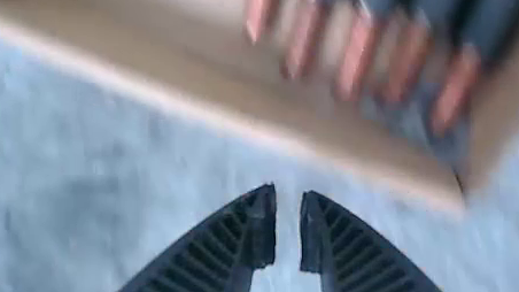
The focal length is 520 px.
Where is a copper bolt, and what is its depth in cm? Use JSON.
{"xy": [465, 70], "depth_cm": 18.2}
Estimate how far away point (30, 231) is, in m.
0.214
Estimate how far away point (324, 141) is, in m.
0.174
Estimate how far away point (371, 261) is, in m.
0.104
